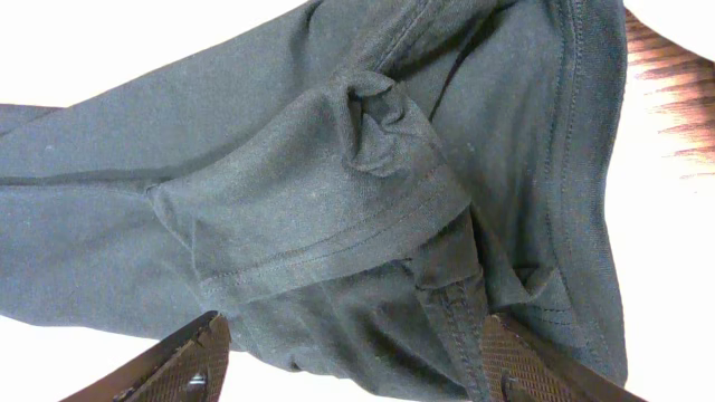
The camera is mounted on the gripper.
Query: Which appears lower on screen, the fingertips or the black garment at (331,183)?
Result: The fingertips are lower in the image.
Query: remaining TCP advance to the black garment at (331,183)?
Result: Something like 3.9 inches.
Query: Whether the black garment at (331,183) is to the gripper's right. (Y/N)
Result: N
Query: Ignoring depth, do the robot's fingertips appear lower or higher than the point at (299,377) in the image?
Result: The robot's fingertips are higher in the image.
